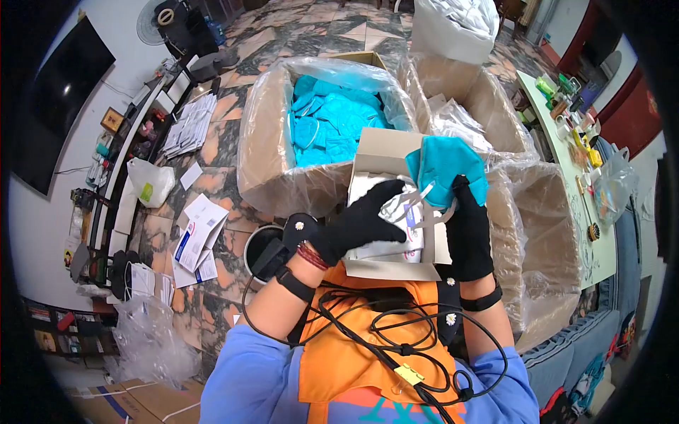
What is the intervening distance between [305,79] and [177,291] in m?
1.37

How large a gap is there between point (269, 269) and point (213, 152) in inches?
51.09

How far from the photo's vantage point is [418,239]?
0.50 metres

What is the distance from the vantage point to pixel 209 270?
3.355 feet

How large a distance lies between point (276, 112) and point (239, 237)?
2.395 ft

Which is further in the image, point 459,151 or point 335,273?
point 335,273

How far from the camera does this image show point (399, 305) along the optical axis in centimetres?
46.1

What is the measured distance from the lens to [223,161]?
1248mm

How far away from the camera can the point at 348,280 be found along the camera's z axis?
51.2 centimetres

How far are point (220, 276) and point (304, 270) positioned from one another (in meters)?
0.96

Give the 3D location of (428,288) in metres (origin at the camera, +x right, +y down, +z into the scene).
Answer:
(0.219, 0.199, 0.484)

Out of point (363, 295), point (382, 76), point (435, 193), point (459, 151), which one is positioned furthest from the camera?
point (382, 76)

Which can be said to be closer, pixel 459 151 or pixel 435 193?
pixel 459 151

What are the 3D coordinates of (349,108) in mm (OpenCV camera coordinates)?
(31, -374, 754)

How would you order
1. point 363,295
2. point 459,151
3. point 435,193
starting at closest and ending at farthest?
point 459,151
point 435,193
point 363,295

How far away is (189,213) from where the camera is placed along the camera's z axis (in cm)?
101.6

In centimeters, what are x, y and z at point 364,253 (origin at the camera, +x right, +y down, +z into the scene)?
(5.5, 10.5, 49.1)

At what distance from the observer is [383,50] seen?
1.44 meters

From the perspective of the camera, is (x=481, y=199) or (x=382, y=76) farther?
(x=382, y=76)

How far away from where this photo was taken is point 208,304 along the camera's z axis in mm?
965

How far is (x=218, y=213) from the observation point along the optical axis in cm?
108.3

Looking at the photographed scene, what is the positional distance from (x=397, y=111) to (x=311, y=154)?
33.2cm

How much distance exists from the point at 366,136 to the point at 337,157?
0.699 feet
